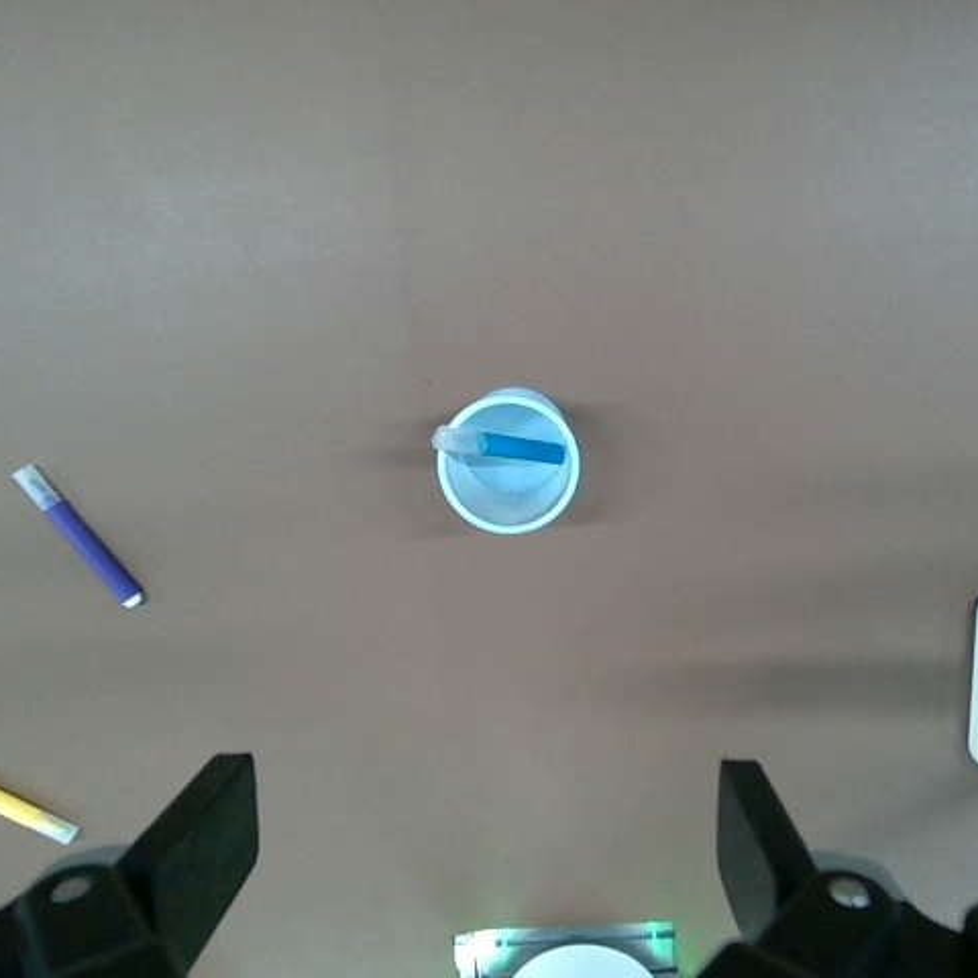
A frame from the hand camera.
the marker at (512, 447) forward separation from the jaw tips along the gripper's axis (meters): 0.384
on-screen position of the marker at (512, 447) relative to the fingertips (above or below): above
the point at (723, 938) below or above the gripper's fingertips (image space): below
